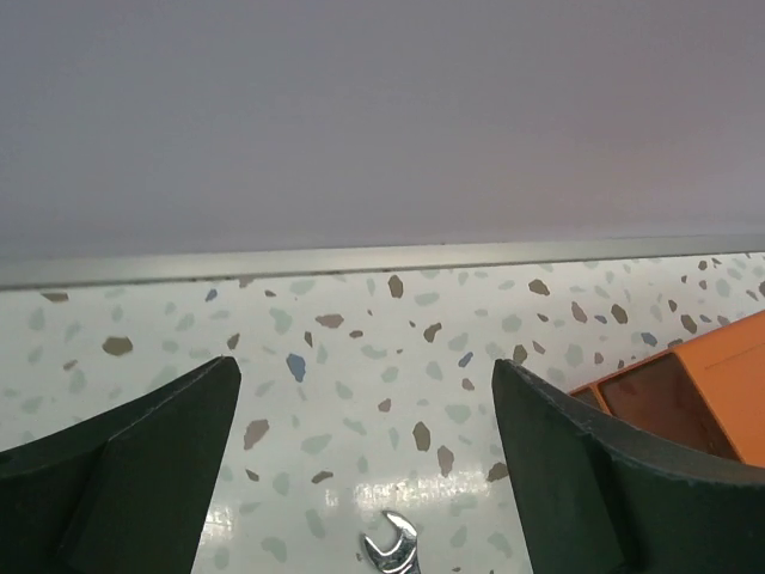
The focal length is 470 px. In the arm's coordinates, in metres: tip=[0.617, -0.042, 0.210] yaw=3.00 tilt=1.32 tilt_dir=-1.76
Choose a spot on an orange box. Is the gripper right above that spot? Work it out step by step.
Orange box: pixel (697, 395)
Going straight down, the gripper lands at: (324, 454)
Gap right in the picture: about 0.168 m
Gap up in the picture: about 0.010 m
Picture right, in the arm's axes = (cos(yaw), sin(yaw)) = (cos(3.00), sin(3.00)) = (-0.990, 0.141)
Picture up, in the arm's axes = (-sin(yaw), cos(yaw)) = (-0.141, -0.990)
Move = gap right * picture right + gap up * picture up = 0.168 * (-0.990, 0.141) + 0.010 * (-0.141, -0.990) = (-0.168, 0.014) m
Target = tip + move = (0.617, -0.042) + (-0.168, 0.014) = (0.449, -0.028) m
Distance to move = sqrt((-0.168)^2 + 0.014^2) = 0.169 m
Lined up (within 0.02 m)? 0.169 >= 0.02, so no
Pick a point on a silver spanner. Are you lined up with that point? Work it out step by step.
Silver spanner: pixel (397, 556)
Going straight down, the gripper lands at: (324, 454)
Gap right in the picture: about 0.050 m
Gap up in the picture: about -0.062 m
Picture right, in the arm's axes = (cos(yaw), sin(yaw)) = (cos(3.00), sin(3.00)) = (-0.990, 0.141)
Picture up, in the arm's axes = (-sin(yaw), cos(yaw)) = (-0.141, -0.990)
Move = gap right * picture right + gap up * picture up = 0.050 * (-0.990, 0.141) + (-0.062) * (-0.141, -0.990) = (-0.041, 0.068) m
Target = tip + move = (0.617, -0.042) + (-0.041, 0.068) = (0.576, 0.026) m
Distance to move = sqrt((-0.041)^2 + 0.068^2) = 0.079 m
Lined up (within 0.02 m)? 0.079 >= 0.02, so no
